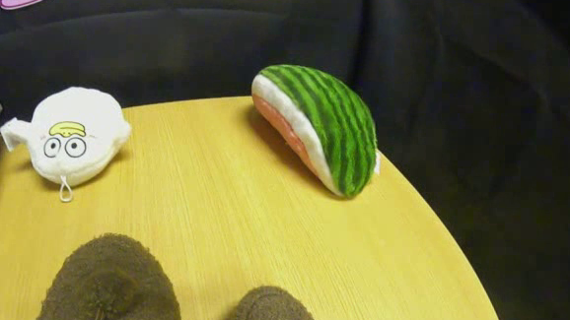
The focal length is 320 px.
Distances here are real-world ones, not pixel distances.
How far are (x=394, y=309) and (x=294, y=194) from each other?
21.9 cm

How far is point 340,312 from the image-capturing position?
0.296m

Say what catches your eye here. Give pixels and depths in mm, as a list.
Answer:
- watermelon-slice plush (324, 128): 435 mm
- wooden table (375, 271): 354 mm
- white plush toy (73, 138): 373 mm

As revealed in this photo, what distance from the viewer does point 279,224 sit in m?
0.392

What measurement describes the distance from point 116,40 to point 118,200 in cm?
48.5

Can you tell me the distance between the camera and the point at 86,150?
1.252 feet

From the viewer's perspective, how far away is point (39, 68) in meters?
0.566

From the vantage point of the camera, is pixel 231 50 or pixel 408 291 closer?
pixel 408 291

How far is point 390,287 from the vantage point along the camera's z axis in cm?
33.8

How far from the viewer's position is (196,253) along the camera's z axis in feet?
1.082

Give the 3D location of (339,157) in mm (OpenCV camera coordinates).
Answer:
(74, -7, 437)

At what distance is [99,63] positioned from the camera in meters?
0.643

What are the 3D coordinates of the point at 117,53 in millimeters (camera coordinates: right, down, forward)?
(-349, -309, 655)

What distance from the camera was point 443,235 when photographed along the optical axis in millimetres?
439

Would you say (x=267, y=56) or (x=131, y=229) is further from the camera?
(x=267, y=56)

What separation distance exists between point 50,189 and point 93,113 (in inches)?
5.85

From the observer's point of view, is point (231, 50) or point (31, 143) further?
point (231, 50)

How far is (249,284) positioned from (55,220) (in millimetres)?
272
